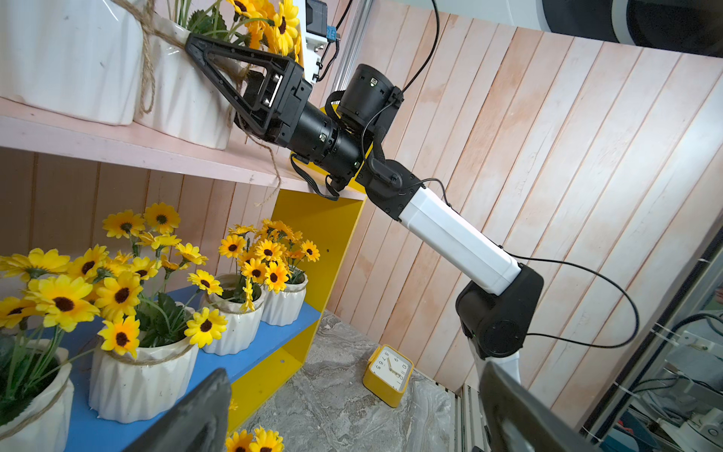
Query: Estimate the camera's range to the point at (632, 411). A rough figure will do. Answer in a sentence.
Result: The range from the camera to the point at (632, 411) is 92 centimeters.
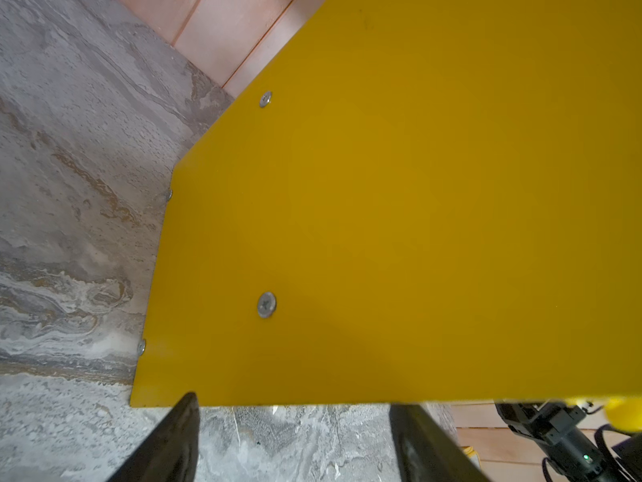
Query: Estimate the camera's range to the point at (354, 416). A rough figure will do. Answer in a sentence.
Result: The range from the camera to the point at (354, 416) is 37 centimeters.
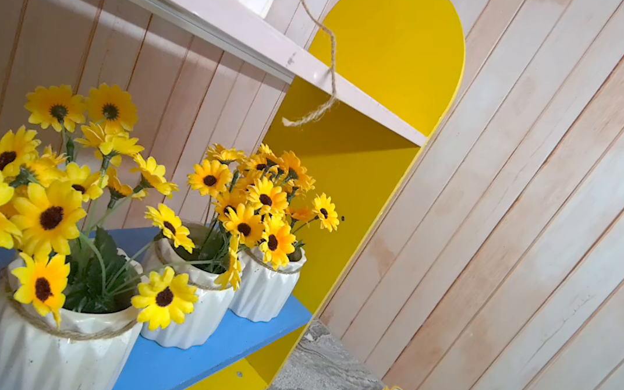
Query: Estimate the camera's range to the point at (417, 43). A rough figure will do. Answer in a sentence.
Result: The range from the camera to the point at (417, 43) is 46 centimeters.
